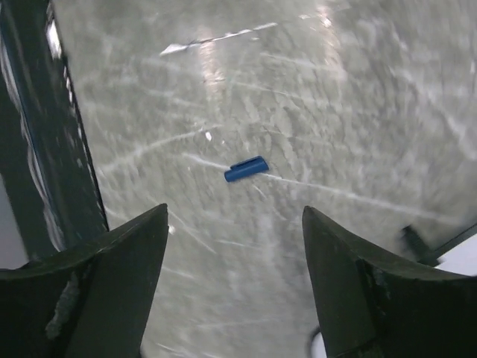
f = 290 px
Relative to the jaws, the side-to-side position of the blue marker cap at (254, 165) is 1.4 centimetres right.
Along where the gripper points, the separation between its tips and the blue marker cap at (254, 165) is 10.0 centimetres.
